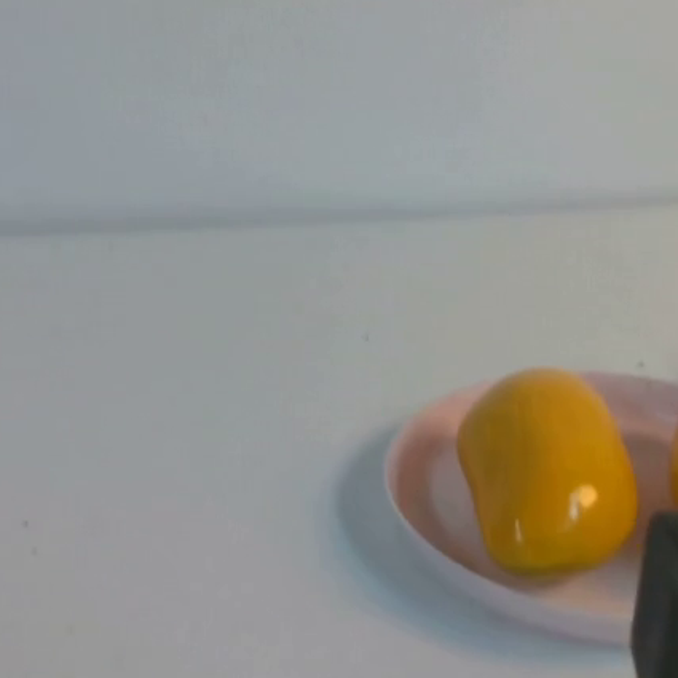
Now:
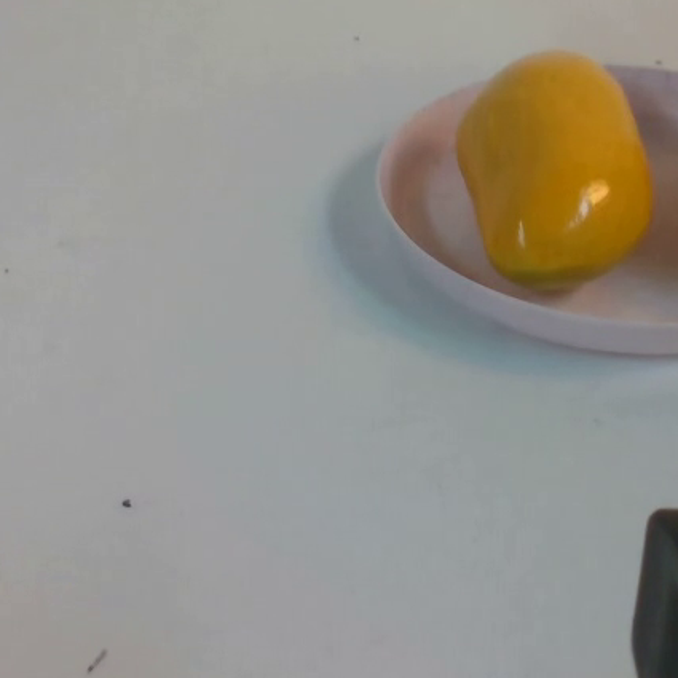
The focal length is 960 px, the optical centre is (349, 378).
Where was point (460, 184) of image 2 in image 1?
[461, 474]
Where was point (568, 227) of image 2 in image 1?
[560, 527]
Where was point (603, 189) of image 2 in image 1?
[592, 493]
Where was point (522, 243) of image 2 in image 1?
[518, 539]
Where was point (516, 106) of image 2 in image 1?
[510, 414]
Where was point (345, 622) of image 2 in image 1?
out of view
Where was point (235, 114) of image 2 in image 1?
[255, 401]
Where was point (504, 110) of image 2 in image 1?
[500, 418]
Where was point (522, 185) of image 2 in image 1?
[517, 487]
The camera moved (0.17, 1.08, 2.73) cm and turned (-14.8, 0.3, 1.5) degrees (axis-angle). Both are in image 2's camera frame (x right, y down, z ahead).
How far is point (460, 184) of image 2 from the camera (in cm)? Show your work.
In image 1: (461, 474)
Lens distortion: small
Corrected for the turn = (461, 474) rotated by (14.8, -0.3, -1.5) degrees = (456, 222)
Shift in y = 222 − 184 = 38 px
Pixels from centre = 222 − 378 = -156 px
Depth = (focal length × move down − pixels from centre × move ahead) ÷ shift = (960 × 1.08 − (-156) × 2.73) ÷ 38 = (1036.8 − (-425.88)) ÷ 38 = 1462.68 ÷ 38 = 38.5 cm
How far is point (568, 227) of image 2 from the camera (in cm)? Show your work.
In image 1: (560, 527)
Lens distortion: small
Corrected for the turn = (560, 527) rotated by (14.8, -0.3, -1.5) degrees = (554, 272)
Shift in y = 272 − 227 = 45 px
Pixels from centre = 272 − 378 = -106 px
Depth = (focal length × move down − pixels from centre × move ahead) ÷ shift = (960 × 1.08 − (-106) × 2.73) ÷ 45 = (1036.8 − (-289.38)) ÷ 45 = 1326.18 ÷ 45 = 29.5 cm
